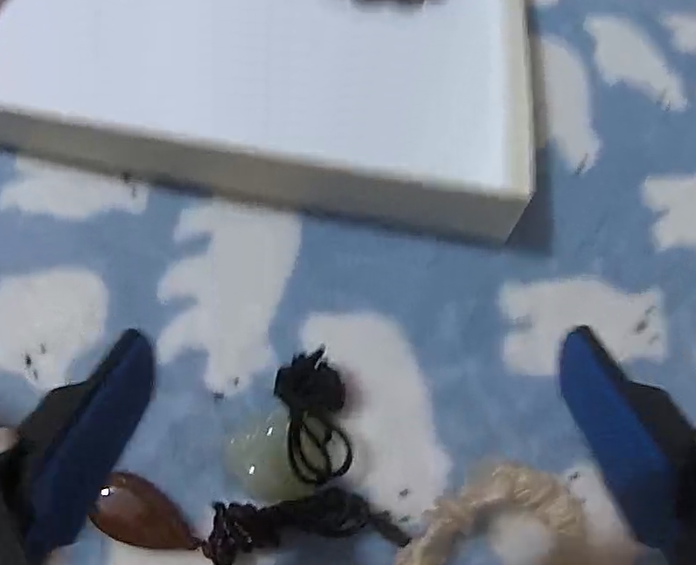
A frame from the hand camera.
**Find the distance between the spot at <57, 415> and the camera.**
Approx. 8.1 cm

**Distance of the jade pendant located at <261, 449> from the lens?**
Approx. 16.8 cm

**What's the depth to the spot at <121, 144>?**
Approx. 19.4 cm

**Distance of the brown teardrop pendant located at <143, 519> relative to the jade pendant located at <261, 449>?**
Approx. 4.6 cm

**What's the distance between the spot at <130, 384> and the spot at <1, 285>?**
Approx. 13.4 cm

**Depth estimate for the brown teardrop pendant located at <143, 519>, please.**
Approx. 15.4 cm

